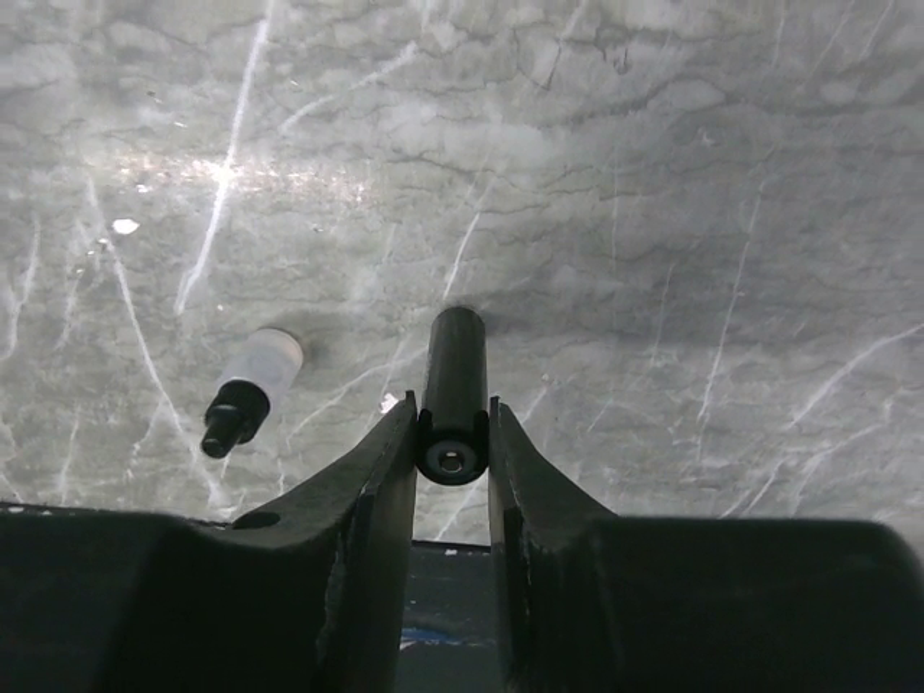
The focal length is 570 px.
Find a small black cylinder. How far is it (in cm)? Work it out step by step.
Location: (454, 410)
Edges: (423, 395), (487, 395)
Apparent span = 487 − 423 = 64 px
Actual span ≈ 1.7 cm
Distance = focal length × actual span ÷ apparent span = 570 × 1.7 ÷ 64 = 15.1 cm
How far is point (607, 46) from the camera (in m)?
0.153
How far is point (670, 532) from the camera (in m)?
0.033
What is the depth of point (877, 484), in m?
0.227
